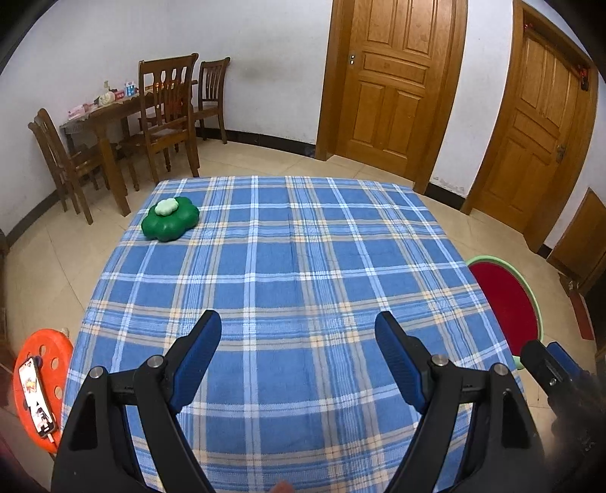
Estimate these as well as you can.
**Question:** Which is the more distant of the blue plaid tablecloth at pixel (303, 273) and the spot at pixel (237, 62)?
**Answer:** the spot at pixel (237, 62)

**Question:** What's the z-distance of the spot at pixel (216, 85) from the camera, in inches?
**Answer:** about 67.7 inches

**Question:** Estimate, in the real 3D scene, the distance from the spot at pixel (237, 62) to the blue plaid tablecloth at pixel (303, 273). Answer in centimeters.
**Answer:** about 223.7 centimeters

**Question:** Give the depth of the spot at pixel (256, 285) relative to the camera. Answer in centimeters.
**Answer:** about 26.5 centimeters

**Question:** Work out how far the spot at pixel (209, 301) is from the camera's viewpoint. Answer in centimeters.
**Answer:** about 24.4 centimeters

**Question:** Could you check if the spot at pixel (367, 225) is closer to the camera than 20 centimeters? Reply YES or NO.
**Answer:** NO

